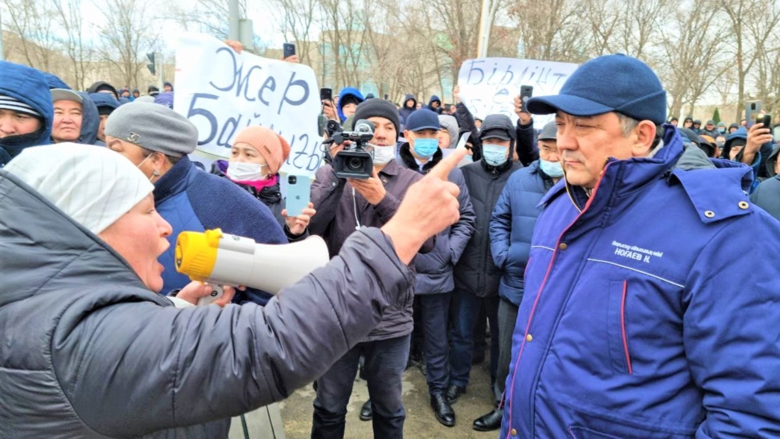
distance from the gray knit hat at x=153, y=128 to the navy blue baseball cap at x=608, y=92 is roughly 1.19 m
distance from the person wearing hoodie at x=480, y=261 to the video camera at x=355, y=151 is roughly 1.23 m
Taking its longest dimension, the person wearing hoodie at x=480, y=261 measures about 1.48 m.
